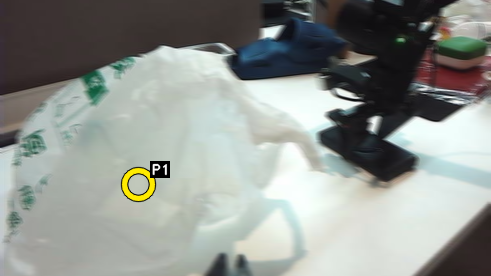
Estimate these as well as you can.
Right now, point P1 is 24.2 centimeters from the gripper tips.
